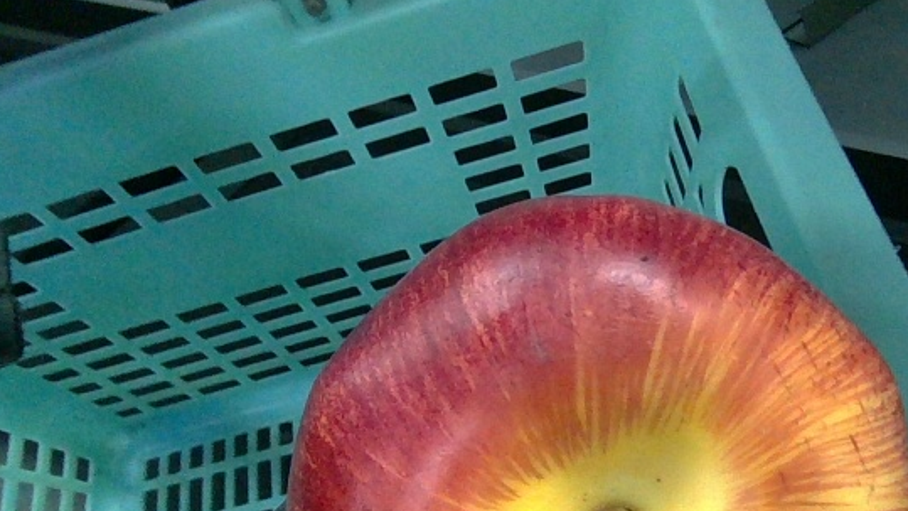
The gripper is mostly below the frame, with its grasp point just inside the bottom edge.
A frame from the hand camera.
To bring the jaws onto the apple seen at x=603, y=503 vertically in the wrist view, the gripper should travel 23 mm up.
